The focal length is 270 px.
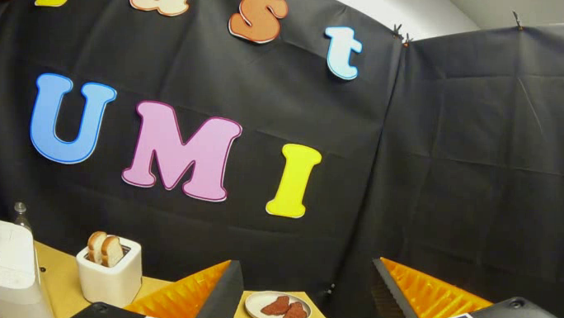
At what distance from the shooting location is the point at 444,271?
2.291 ft

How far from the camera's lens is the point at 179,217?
842mm

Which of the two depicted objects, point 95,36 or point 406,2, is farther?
point 406,2

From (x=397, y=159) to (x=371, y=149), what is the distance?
131mm

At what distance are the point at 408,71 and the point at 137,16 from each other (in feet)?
3.96

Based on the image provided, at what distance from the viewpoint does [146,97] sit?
31.05 inches

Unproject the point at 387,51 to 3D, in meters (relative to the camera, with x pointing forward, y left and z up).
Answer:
(1.130, -0.516, 0.599)

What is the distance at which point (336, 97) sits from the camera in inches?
40.95

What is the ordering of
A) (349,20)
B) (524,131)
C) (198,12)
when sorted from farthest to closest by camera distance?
(349,20), (198,12), (524,131)

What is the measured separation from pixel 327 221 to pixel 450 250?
1.657 ft

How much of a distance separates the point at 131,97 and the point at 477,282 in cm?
132.9

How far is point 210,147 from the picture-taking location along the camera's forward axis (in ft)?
2.86

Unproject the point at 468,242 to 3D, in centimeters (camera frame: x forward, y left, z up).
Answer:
(67.0, -60.1, -32.6)

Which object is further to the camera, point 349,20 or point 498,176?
point 349,20

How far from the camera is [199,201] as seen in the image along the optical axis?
0.87m

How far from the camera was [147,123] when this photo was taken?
0.79m

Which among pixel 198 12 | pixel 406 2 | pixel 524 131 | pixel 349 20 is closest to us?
pixel 524 131

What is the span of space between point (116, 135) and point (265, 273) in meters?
0.79

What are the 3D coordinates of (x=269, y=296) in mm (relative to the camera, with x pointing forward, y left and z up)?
(747, 51, -500)

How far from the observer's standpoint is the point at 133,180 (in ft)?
2.58

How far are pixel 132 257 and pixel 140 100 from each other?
0.56m

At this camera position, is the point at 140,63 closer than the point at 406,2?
Yes

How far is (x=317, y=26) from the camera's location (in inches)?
38.89
